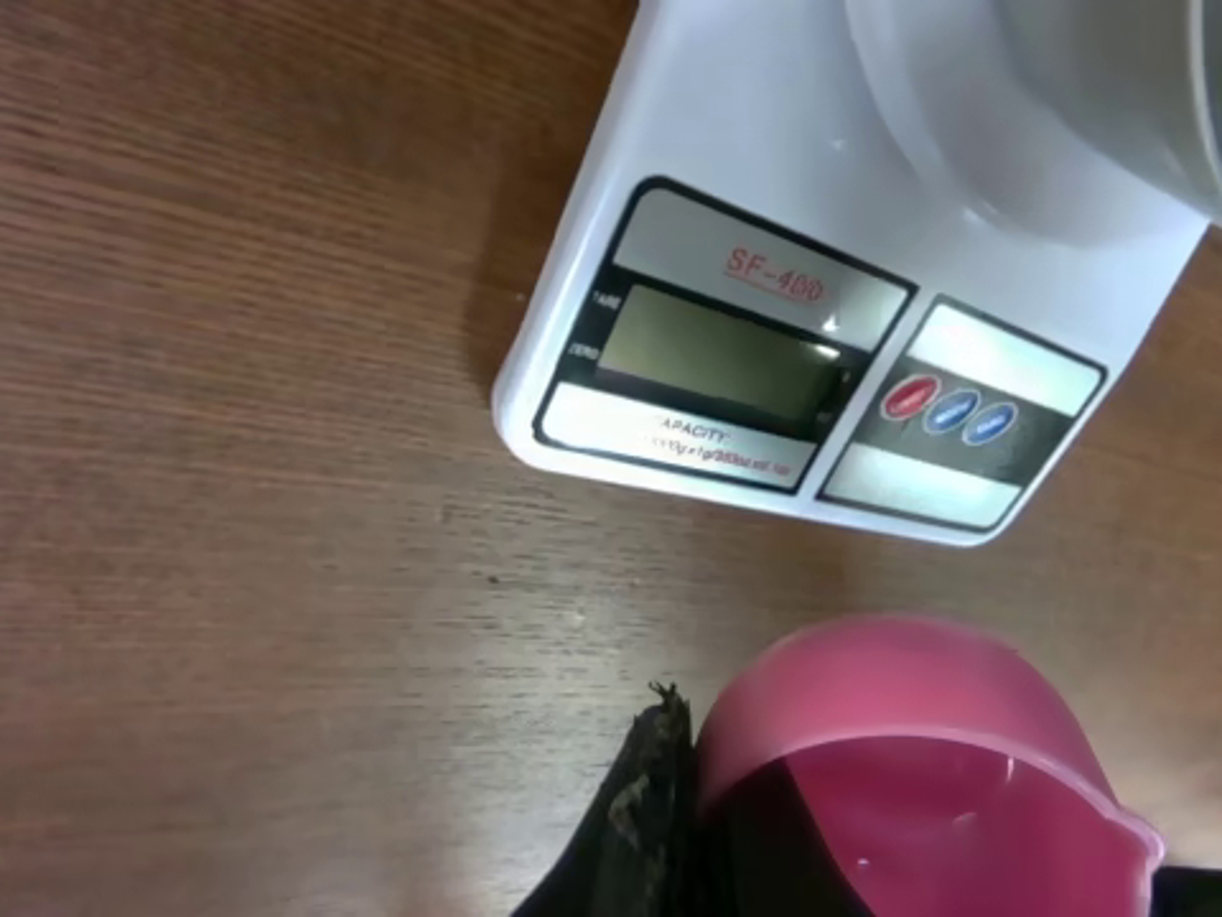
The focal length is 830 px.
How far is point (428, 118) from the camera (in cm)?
14.3
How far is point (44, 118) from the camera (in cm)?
12.1
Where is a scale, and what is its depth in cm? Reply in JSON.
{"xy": [861, 268], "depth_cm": 16.9}
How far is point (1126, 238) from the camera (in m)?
0.18
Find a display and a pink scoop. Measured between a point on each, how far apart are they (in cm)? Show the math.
Display: pixel (681, 345), depth ≈ 16.3 cm
Pink scoop: pixel (917, 722), depth ≈ 6.9 cm
Difference in the image plane ≈ 5.0 cm
Depth difference = 16.3 - 6.9 = 9.4 cm
Straight-line distance = sqrt(difference in the image plane^2 + depth difference^2) = sqrt(5.0^2 + 9.4^2) = 10.6 cm
